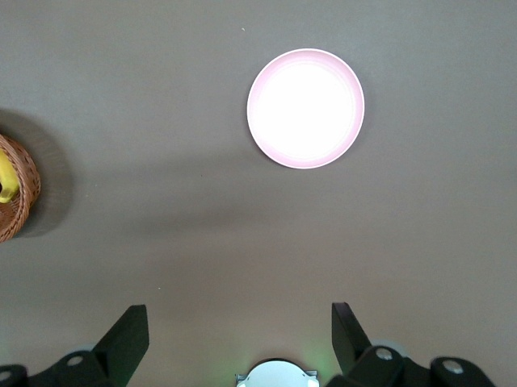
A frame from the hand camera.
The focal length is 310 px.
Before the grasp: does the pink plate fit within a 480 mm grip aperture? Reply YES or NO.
YES
